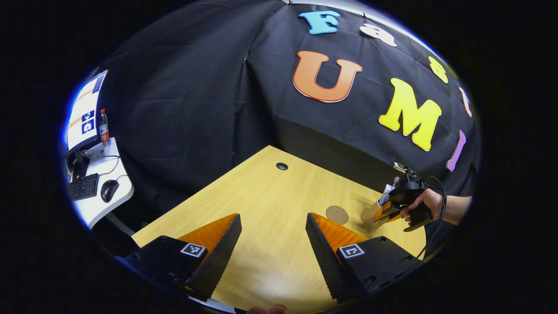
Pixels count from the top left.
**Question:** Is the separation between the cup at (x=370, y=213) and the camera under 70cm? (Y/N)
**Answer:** Y.

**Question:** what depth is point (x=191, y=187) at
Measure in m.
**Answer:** 0.62m, roughly.

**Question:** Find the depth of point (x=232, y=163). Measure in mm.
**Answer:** About 743mm.

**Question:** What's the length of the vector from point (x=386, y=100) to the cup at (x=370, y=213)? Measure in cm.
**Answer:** Close to 51cm.

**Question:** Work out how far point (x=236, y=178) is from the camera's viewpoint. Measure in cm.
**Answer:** It's about 41cm away.

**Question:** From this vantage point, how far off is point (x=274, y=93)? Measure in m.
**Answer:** About 0.57m from the camera.

